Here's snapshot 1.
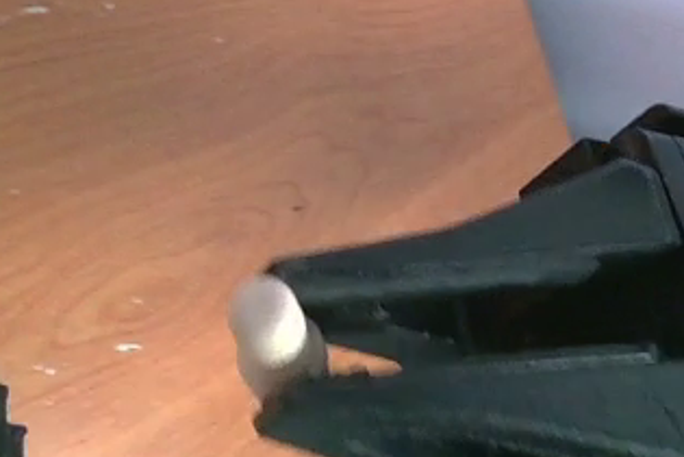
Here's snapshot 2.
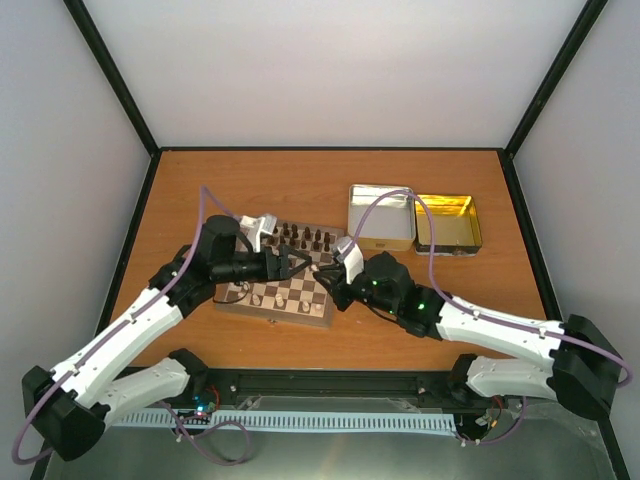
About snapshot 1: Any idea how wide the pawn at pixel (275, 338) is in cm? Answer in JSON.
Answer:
{"estimate_cm": 1.2}
